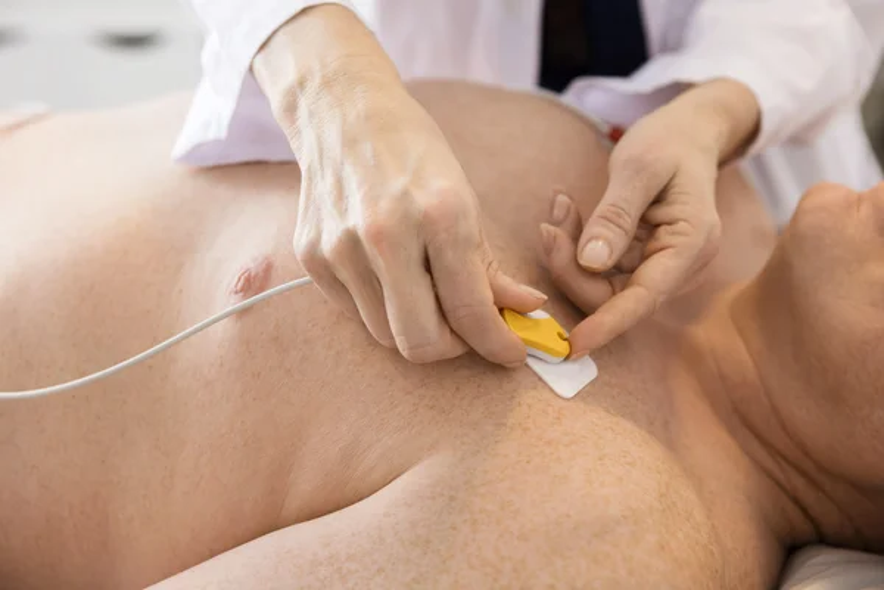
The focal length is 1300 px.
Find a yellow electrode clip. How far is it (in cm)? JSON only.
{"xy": [539, 335], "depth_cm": 60.0}
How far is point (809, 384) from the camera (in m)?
0.68
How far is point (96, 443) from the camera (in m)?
0.66
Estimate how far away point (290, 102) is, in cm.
62.5
